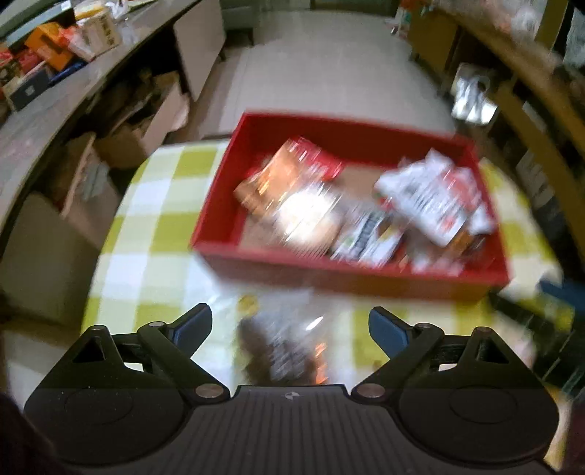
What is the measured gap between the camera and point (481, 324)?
238 millimetres

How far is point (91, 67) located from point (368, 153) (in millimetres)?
508

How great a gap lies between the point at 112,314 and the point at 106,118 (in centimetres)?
49.3

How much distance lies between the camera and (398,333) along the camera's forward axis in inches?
4.01

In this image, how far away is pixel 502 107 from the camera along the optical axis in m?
0.470

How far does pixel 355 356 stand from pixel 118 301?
0.261 meters

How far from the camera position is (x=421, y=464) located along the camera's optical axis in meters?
0.034

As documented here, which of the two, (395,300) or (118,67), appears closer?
(395,300)

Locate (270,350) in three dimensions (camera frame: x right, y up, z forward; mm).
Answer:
(-19, -95, 237)

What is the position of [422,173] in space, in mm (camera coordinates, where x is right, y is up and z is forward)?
(129, 72, 241)

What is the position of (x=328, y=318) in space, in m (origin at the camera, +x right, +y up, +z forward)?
(0.035, -0.068, 0.253)

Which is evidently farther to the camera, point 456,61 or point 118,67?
point 456,61

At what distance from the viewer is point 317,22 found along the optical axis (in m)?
1.388

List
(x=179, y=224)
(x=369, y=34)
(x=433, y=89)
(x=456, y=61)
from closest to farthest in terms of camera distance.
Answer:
(x=179, y=224)
(x=456, y=61)
(x=433, y=89)
(x=369, y=34)

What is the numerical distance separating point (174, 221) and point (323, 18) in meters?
2.017

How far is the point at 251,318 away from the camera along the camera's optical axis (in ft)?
0.833

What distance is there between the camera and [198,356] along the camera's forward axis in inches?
9.37

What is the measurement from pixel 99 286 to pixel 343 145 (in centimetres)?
34.8

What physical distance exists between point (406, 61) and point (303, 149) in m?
1.280

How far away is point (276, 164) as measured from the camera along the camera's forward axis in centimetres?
28.4

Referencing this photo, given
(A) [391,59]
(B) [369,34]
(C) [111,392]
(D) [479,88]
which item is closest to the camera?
(C) [111,392]

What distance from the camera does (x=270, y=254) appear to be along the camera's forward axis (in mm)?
208

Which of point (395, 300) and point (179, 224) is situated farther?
point (179, 224)
